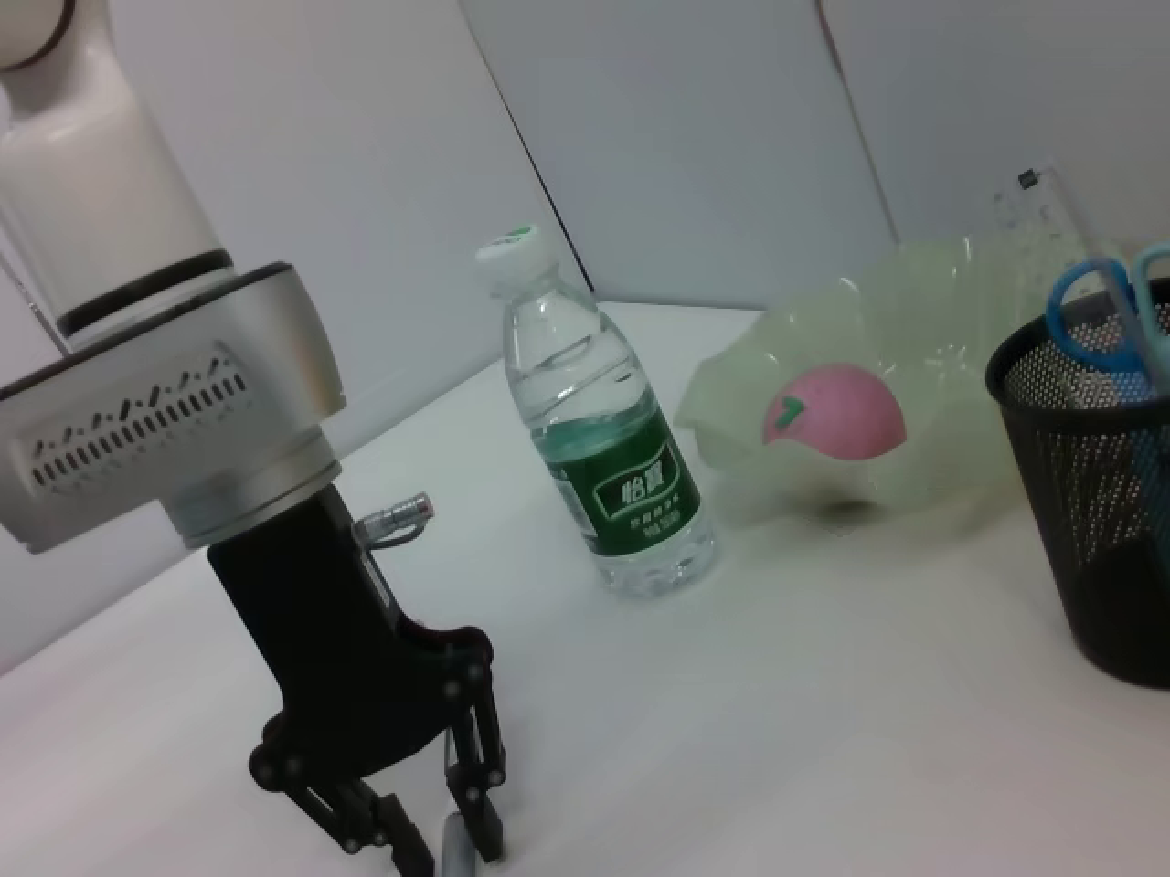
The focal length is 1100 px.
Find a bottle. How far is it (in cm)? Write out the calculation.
Pixel: (578, 384)
Edges: (503, 236), (677, 584)
Size in pixels = sqrt((677 - 503)**2 + (584 - 236)**2) = 389 px
Physical size ~ 17.9 cm
Distance = focal length * physical size / size in pixels = 1100 * 17.9 / 389 = 50.6 cm
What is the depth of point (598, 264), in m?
0.974
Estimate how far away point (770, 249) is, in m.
0.761
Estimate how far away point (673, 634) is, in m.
0.491
